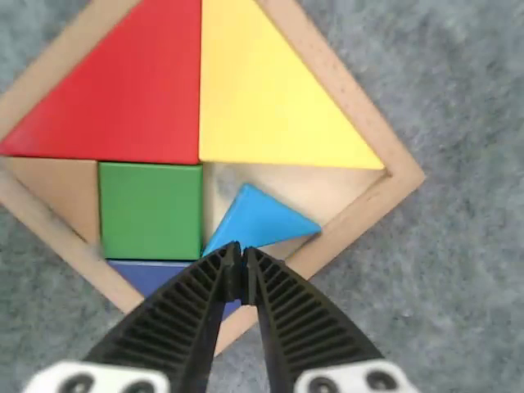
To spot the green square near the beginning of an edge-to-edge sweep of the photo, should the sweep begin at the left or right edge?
left

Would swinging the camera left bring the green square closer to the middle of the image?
yes

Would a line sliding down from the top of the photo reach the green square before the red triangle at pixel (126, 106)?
no

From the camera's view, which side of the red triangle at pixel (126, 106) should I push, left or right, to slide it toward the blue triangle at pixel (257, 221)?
left

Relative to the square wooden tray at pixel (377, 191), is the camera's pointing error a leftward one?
yes

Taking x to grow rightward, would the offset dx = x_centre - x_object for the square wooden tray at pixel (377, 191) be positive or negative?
negative

